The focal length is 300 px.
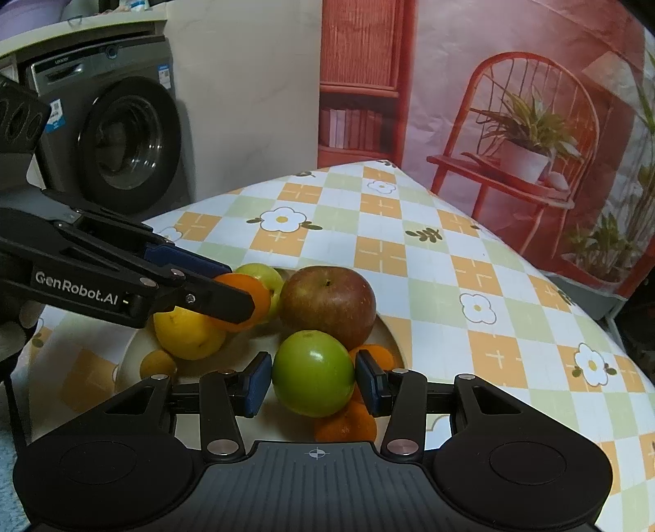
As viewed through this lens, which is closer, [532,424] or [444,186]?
[532,424]

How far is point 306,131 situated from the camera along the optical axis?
0.973m

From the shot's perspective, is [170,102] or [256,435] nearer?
[256,435]

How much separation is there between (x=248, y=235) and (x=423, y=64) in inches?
22.14

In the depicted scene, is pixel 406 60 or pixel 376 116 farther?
pixel 376 116

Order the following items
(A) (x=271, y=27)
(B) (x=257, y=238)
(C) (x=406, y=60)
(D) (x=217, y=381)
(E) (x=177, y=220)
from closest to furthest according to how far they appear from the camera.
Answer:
(D) (x=217, y=381) < (B) (x=257, y=238) < (E) (x=177, y=220) < (C) (x=406, y=60) < (A) (x=271, y=27)

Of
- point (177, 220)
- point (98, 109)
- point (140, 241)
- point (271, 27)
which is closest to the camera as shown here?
point (140, 241)

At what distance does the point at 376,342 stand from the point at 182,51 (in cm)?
122.7

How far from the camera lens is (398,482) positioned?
4.5 cm

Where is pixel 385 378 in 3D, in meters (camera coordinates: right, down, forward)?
(0.026, 0.034, 0.107)

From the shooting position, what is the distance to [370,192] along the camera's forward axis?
420 millimetres

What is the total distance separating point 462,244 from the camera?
34.3 cm

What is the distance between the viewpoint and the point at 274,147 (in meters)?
1.047

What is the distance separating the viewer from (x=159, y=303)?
0.367ft

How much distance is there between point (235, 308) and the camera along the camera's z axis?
6.17 inches

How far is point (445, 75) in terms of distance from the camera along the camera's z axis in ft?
1.678

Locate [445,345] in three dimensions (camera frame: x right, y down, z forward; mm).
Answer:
(110, 49, 236)

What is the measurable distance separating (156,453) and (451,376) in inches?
8.57

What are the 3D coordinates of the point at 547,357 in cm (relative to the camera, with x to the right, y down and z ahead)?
(22.3, 6.7, 22.3)

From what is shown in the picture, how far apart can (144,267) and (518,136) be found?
79.3 centimetres

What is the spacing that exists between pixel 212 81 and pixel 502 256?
1100mm

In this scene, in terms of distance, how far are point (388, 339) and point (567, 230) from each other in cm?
84.1

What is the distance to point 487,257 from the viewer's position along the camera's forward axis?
1.074ft
